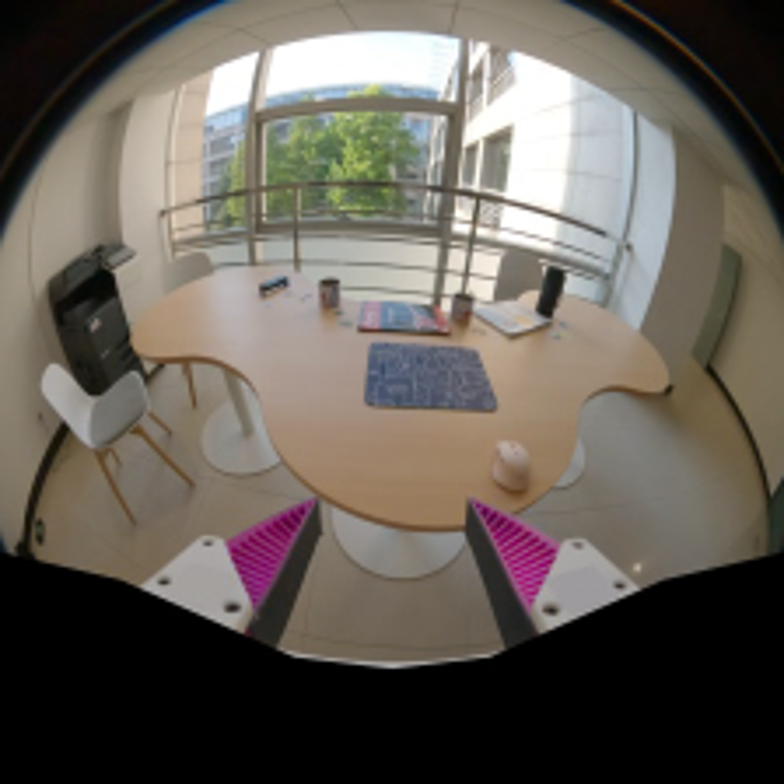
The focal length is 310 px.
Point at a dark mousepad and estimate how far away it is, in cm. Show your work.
Position in the image: (432, 376)
Opposite edges: (365, 374), (488, 379)
Size in the image = sqrt((488 - 365)**2 + (379 - 374)**2) = 123 px
True size ~ 30.7 cm
Depth = focal length * true size / size in the image = 310 * 30.7 / 123 = 77.4 cm
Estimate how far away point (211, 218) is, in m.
2.007
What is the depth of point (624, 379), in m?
0.822
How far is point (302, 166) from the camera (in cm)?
177.8
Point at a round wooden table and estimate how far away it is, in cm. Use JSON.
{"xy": [299, 404], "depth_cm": 64.5}
